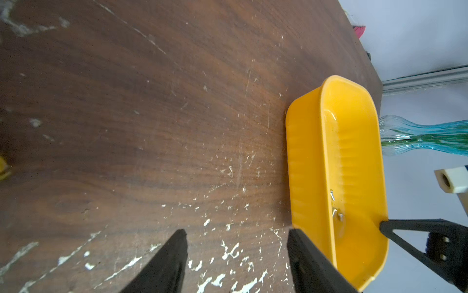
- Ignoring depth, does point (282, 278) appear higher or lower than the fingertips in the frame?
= Lower
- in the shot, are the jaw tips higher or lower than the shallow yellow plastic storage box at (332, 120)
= Lower
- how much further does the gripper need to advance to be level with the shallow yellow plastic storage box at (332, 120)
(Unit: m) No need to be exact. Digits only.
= 0.24
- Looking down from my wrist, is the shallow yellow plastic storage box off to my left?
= No
